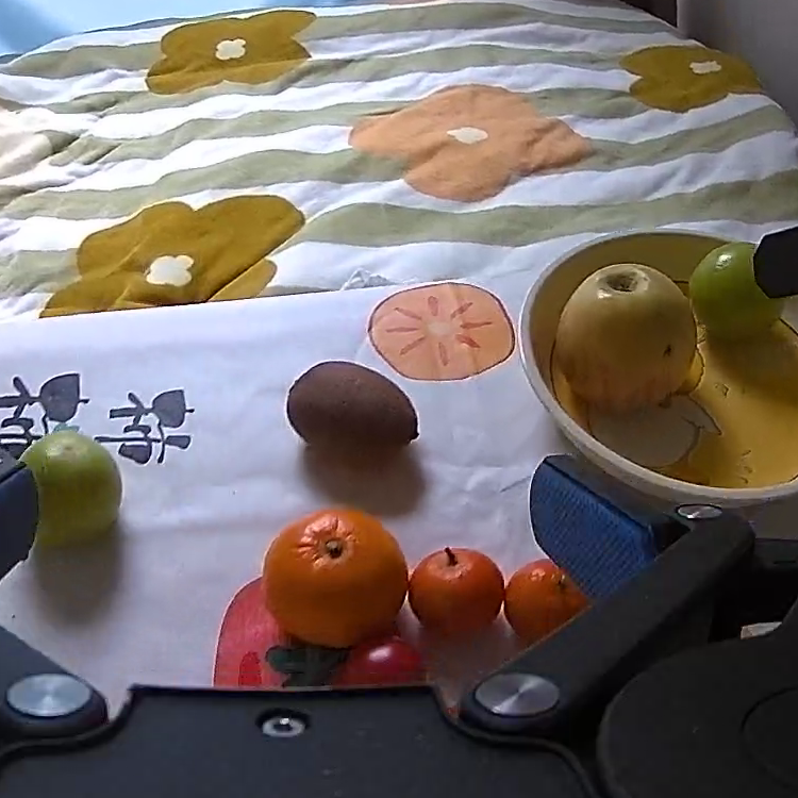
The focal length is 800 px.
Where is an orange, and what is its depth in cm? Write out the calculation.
Location: (335, 575)
Edge pixels: (267, 605), (401, 554)
Size in the image = √((401 − 267)² + (605 − 554)²) = 143 px
Physical size ≈ 5.6 cm
Distance from the camera = focal length × physical size / size in the image = 800 × 5.6 / 143 = 31.3 cm
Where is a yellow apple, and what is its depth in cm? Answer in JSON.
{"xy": [625, 349], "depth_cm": 34.2}
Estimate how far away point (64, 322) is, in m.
0.490
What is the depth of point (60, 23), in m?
1.609
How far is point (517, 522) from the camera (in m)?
0.339
